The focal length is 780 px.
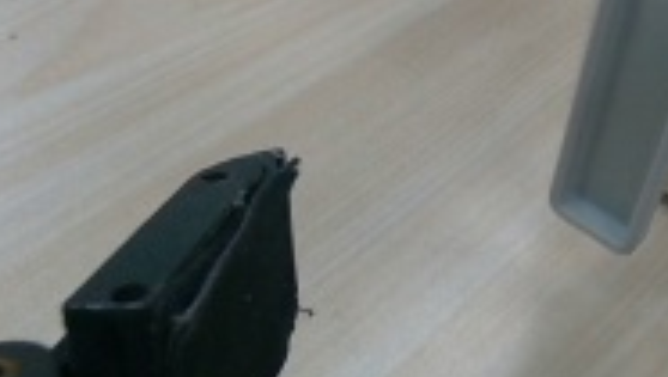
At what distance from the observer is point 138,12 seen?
10.06 inches

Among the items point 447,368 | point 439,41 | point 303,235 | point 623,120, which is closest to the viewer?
point 623,120

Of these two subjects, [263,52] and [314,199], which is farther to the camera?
[263,52]

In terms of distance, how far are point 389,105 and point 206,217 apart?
0.142m

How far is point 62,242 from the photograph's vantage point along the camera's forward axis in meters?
0.201

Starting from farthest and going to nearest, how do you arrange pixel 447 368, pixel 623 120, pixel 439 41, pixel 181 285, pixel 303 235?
pixel 439 41 → pixel 303 235 → pixel 447 368 → pixel 623 120 → pixel 181 285

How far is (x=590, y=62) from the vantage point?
0.456ft

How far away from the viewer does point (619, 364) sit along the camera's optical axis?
167 mm

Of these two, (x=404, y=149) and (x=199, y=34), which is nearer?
(x=404, y=149)

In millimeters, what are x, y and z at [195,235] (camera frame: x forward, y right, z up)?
(83, -13, -5)

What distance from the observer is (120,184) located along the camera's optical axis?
0.211m

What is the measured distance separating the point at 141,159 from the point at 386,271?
7.2cm

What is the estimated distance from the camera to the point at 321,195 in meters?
0.204

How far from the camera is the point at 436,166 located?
0.207m

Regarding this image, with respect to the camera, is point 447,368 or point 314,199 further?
point 314,199

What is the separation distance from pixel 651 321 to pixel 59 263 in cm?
13.8

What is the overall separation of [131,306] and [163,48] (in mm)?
182

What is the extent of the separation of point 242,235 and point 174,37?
17.1 centimetres

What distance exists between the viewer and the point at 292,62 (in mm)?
236

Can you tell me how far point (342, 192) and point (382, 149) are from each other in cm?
1.7

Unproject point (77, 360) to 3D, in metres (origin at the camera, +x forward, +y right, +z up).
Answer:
(0.075, -0.022, -0.015)

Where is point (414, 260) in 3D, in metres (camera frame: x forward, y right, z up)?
(0.189, 0.020, -0.017)

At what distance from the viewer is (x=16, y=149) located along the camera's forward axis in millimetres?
221
